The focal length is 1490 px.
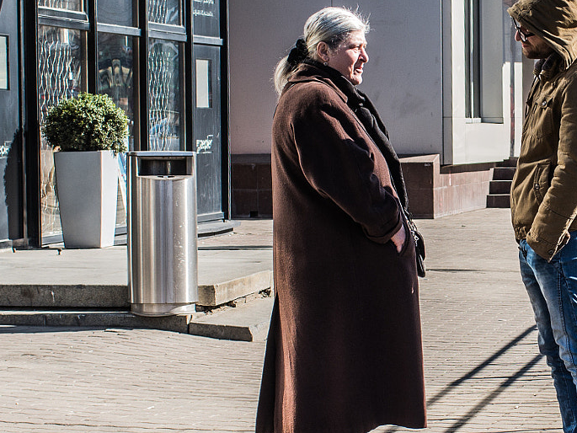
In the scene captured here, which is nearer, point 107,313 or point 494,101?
point 107,313

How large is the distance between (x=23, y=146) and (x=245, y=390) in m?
6.20

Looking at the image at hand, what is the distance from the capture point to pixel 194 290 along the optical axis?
9.92 meters

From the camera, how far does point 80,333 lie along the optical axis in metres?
9.76

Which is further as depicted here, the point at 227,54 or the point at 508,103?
the point at 508,103

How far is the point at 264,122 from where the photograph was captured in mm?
22233

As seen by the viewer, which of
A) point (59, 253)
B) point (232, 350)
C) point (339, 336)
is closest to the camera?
point (339, 336)

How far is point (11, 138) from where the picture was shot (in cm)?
1339

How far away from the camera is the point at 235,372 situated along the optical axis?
8.45m

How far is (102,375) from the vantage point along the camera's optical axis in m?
8.33

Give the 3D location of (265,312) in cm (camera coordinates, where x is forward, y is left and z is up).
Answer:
(1046, 16, -67)

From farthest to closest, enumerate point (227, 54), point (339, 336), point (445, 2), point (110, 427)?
point (445, 2), point (227, 54), point (110, 427), point (339, 336)

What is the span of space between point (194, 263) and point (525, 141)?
4810 millimetres

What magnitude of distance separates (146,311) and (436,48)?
12.4 m

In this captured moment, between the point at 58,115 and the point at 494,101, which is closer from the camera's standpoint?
the point at 58,115

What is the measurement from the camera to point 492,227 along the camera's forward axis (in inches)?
742

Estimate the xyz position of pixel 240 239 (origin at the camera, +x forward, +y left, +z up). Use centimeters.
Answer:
(1571, 50, -24)

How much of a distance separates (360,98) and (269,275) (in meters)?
6.17

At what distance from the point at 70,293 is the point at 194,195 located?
3.78ft

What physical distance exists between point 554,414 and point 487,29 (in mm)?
17208

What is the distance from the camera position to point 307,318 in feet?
17.5

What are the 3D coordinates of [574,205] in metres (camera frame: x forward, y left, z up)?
(5.02, -0.97, 0.04)

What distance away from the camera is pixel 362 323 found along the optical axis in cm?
534
